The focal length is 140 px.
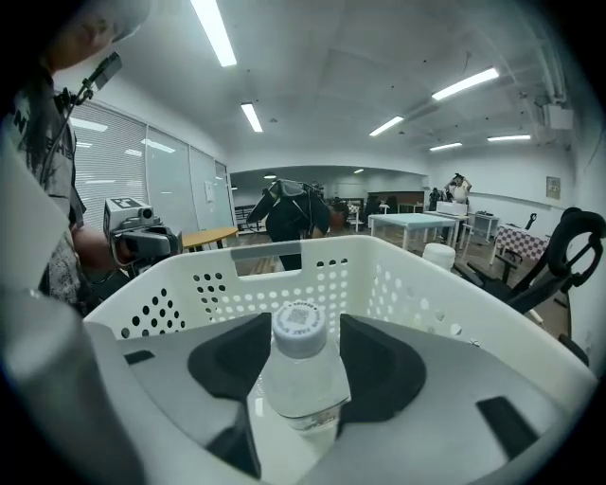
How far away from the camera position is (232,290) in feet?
0.537

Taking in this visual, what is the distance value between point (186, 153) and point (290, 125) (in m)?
3.263

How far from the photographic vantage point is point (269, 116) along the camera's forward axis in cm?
324.8

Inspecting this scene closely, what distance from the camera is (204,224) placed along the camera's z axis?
271.6 cm

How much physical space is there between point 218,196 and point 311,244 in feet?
13.877

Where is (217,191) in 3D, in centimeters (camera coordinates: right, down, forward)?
(-235.4, -140.5, 337.5)

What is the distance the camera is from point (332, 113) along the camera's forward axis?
10.604ft

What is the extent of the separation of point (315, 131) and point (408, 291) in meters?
5.339

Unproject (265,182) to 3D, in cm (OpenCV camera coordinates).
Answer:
(-157.9, -247.7, 537.6)

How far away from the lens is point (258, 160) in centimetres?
414.6

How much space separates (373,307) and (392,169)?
6.030 m

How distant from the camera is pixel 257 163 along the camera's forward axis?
13.682 feet

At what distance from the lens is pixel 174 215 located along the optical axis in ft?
5.912

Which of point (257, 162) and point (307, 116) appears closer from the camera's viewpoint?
point (307, 116)

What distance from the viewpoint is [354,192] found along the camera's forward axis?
5.232 m

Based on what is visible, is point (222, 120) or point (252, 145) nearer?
point (222, 120)

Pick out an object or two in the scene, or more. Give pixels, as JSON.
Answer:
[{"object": "clear plastic bottle", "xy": [301, 380]}]

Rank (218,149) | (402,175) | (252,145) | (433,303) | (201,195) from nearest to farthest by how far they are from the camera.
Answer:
(433,303), (201,195), (218,149), (252,145), (402,175)
